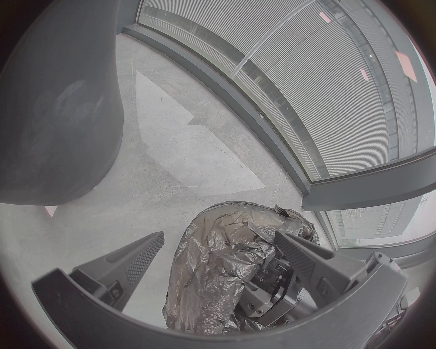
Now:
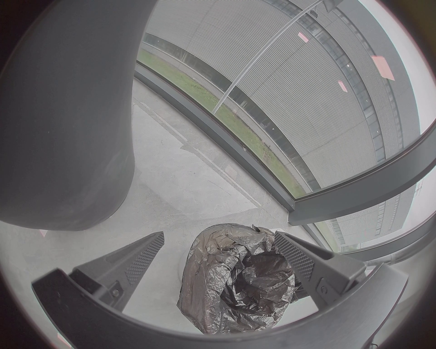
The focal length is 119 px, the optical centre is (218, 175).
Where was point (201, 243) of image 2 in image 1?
[199, 231]
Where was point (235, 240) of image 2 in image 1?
[258, 232]
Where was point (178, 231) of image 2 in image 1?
[176, 208]
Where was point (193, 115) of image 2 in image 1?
[202, 72]
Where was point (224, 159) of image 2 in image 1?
[237, 125]
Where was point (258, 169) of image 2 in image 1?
[276, 141]
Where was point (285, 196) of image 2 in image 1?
[302, 177]
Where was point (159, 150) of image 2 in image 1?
[157, 109]
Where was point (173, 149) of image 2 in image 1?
[175, 108]
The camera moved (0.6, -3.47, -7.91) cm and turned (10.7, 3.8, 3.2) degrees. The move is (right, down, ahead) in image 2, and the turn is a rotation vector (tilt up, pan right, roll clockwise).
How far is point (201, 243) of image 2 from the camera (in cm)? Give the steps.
Match in image 1: (199, 231)
Lens distortion: too large to triangulate
Depth by eye: about 17.8 cm
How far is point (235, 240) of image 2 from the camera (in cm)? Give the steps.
Match in image 1: (258, 232)
Lens distortion: too large to triangulate
Depth by eye: about 16.8 cm
